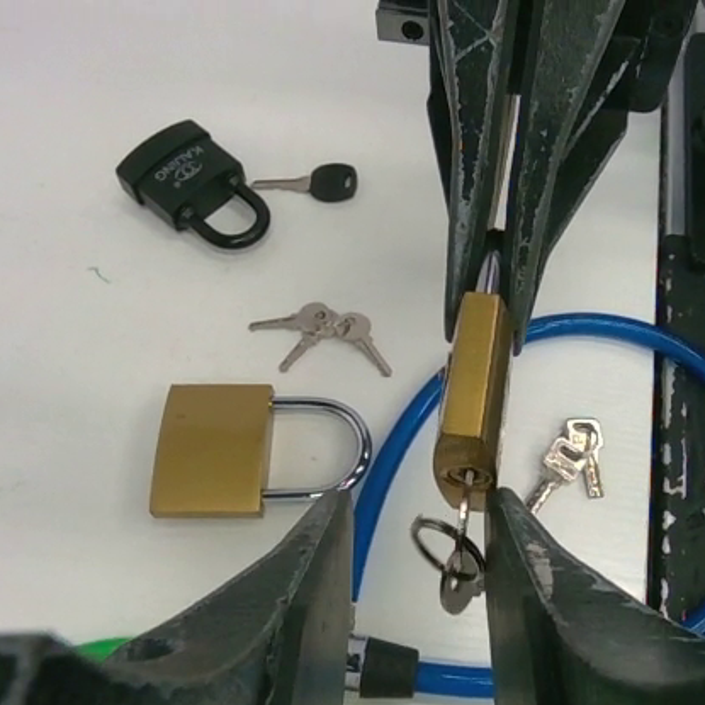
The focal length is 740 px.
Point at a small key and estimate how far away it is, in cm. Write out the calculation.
Location: (330, 182)
Opposite edges: (252, 182), (357, 182)
Apparent size = 357 − 252 = 105 px
Physical size ≈ 6.3 cm
Distance = focal length × physical size ÷ apparent size = 740 × 6.3 ÷ 105 = 44.4 cm
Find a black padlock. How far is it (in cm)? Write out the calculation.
Location: (180, 174)
Opposite edges: (145, 141), (254, 244)
Apparent size = √((254 − 145)² + (244 − 141)²) = 150 px
Physical size ≈ 8.8 cm
Distance = focal length × physical size ÷ apparent size = 740 × 8.8 ÷ 150 = 43.4 cm
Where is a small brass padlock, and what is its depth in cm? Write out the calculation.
Location: (214, 434)
Opposite edges: (157, 451), (371, 451)
Apparent size = 371 − 157 = 214 px
Physical size ≈ 9.9 cm
Distance = focal length × physical size ÷ apparent size = 740 × 9.9 ÷ 214 = 34.2 cm
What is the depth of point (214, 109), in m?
0.469
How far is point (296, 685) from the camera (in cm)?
8.1
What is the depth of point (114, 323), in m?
0.394
